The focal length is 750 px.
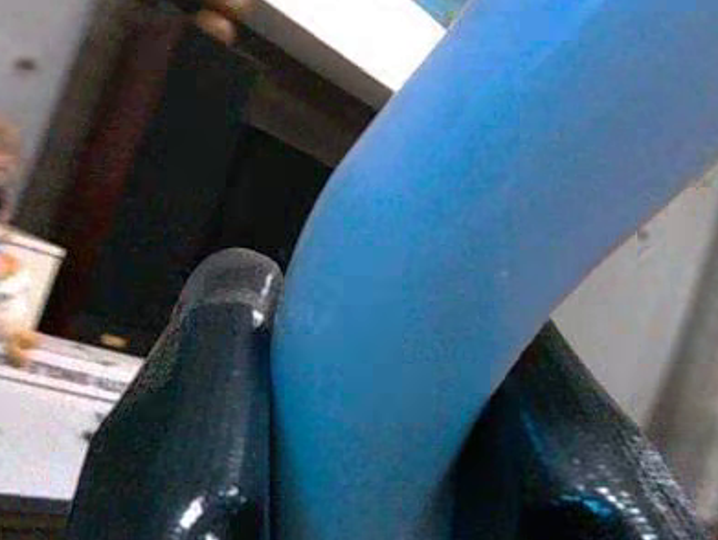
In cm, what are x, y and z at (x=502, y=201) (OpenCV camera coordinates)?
(1.1, -0.5, 6.0)

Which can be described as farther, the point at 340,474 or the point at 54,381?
the point at 54,381

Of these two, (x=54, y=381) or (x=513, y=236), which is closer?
(x=513, y=236)

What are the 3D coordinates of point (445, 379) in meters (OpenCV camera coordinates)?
(0.007, 0.009, 0.065)

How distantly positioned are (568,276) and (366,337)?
0.058ft

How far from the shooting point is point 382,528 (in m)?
0.071

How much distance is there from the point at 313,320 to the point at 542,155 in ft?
0.077

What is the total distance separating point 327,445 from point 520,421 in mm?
17

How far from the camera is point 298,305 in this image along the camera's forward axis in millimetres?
68

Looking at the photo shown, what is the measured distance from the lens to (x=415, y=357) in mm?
64

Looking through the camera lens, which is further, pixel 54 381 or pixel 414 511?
pixel 54 381

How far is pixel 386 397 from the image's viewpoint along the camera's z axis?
6.5cm

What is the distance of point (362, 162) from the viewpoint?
6.6 cm

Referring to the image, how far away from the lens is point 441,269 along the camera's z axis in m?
0.061

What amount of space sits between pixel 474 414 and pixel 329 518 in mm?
16

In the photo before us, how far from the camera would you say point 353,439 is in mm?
67

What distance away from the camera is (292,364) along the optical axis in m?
0.068

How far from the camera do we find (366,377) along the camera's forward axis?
0.065 meters

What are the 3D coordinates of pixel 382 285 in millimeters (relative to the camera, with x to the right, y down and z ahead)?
(2, 1, 63)
